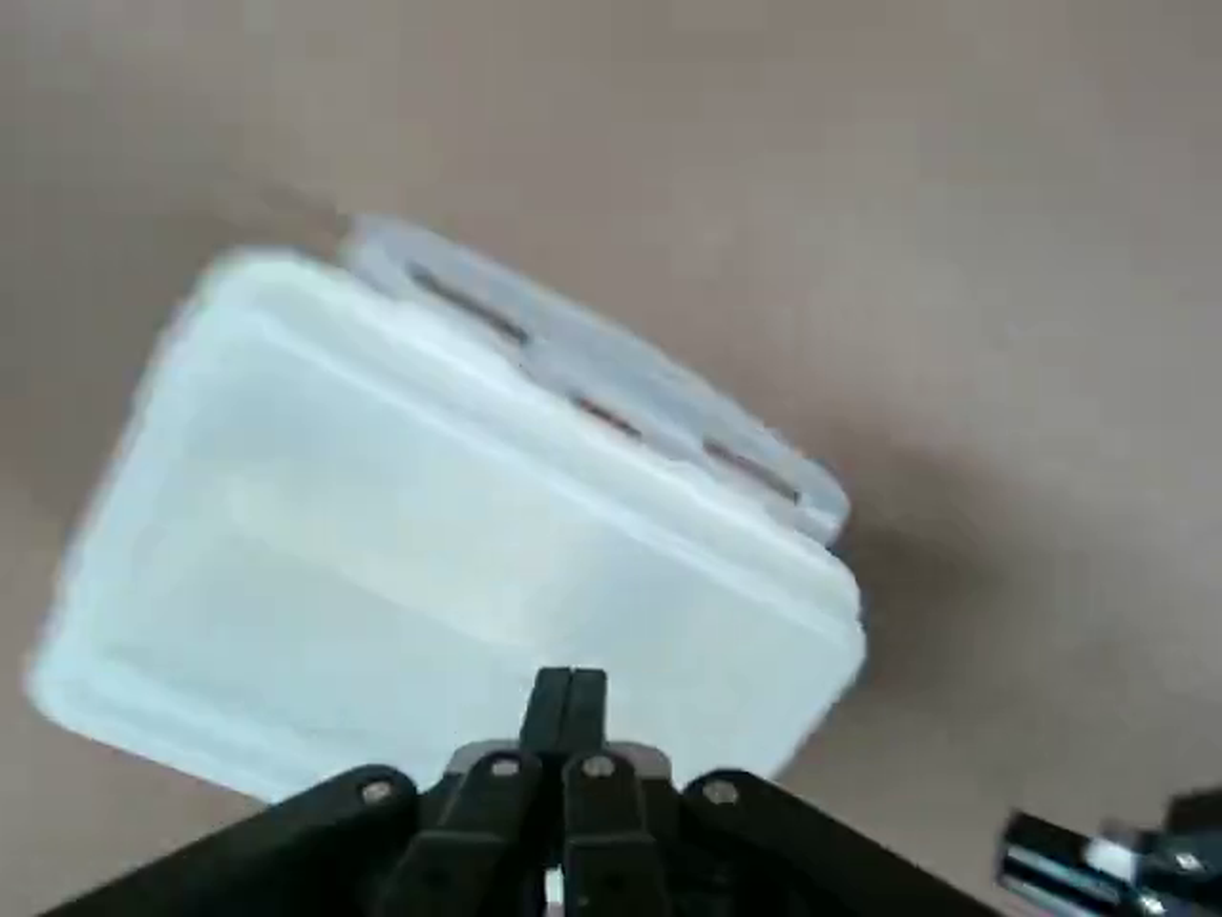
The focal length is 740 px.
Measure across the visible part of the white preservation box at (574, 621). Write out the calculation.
Real span ≈ 24.0 cm
Opposite edges: (128, 428), (815, 726)
Span in pixels = √((815 - 128)² + (726 - 428)²) = 749 px
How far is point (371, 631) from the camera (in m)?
0.235
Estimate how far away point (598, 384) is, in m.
0.213
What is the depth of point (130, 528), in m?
0.212
